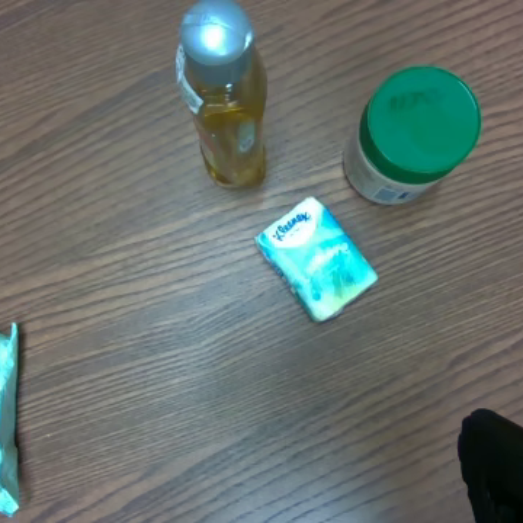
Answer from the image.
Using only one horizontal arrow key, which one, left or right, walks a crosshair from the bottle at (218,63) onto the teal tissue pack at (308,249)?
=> right
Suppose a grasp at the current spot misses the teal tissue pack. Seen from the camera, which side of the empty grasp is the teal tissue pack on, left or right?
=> right
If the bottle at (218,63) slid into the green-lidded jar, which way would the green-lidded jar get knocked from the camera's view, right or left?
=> right
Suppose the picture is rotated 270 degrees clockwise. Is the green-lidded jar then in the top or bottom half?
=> top
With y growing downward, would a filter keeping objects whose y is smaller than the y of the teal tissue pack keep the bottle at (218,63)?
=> yes
